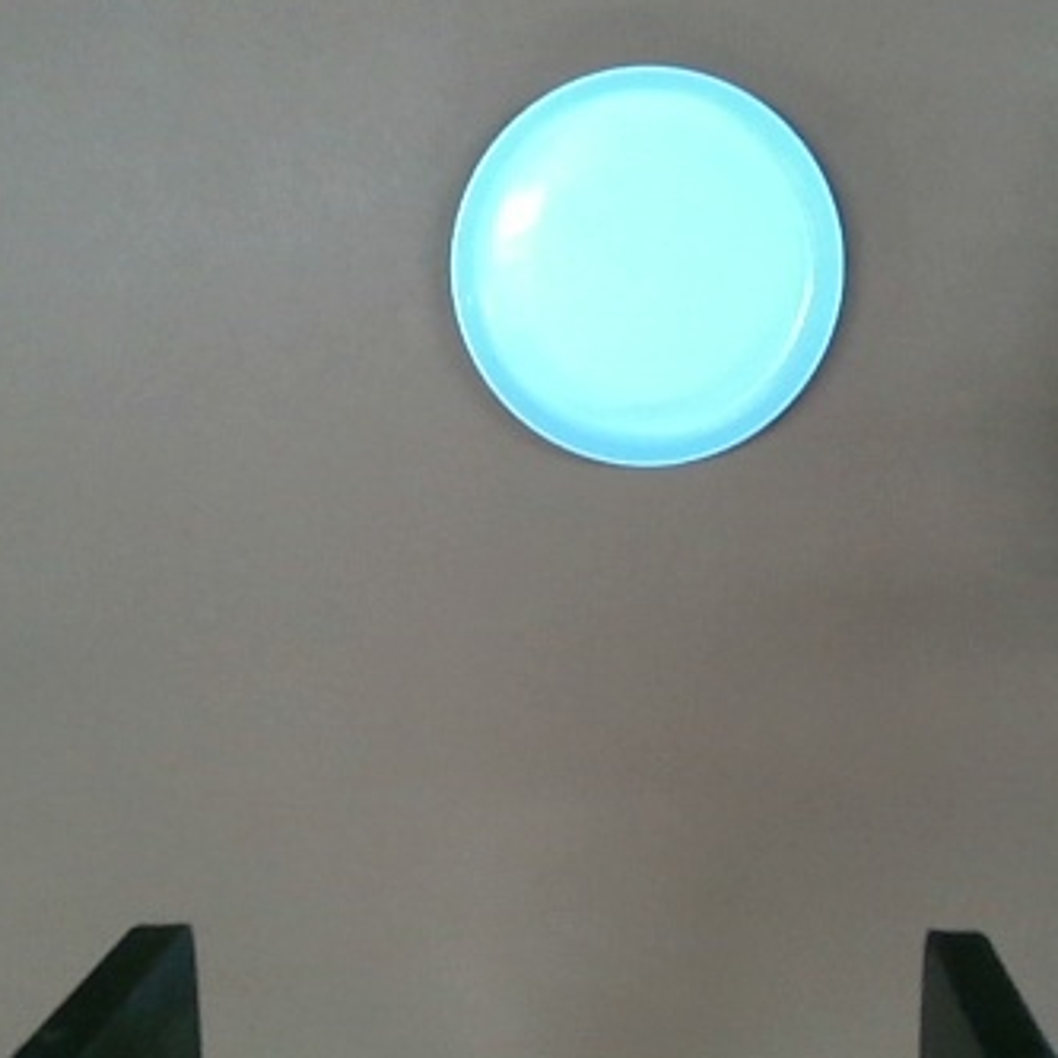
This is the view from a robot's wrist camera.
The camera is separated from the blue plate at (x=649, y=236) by 587mm.
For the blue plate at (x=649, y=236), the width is 185mm.
